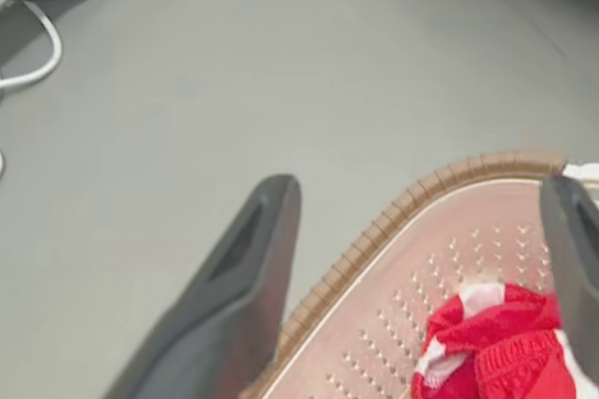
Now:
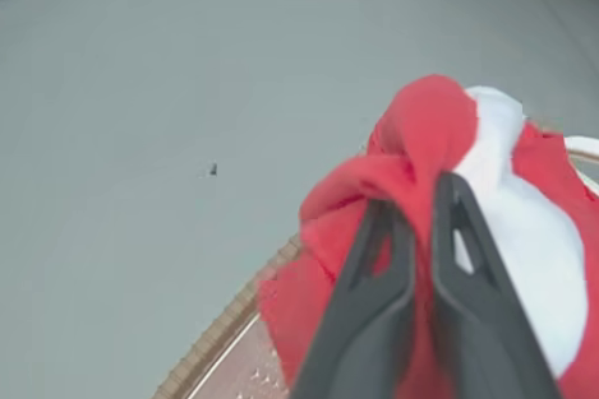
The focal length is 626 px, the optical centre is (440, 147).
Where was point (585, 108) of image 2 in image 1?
[596, 137]
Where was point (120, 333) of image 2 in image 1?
out of view
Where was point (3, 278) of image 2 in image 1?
[24, 372]
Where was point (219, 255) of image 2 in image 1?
hidden
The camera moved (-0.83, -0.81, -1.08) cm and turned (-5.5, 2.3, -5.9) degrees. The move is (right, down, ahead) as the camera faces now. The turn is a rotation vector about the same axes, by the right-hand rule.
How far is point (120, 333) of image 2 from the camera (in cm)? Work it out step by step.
In image 1: out of view, so can't triangulate
Depth by eye ≈ 41.5 cm
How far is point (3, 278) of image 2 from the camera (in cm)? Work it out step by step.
In image 1: (24, 372)
Lens distortion: too large to triangulate
Depth by eye ≈ 43.2 cm
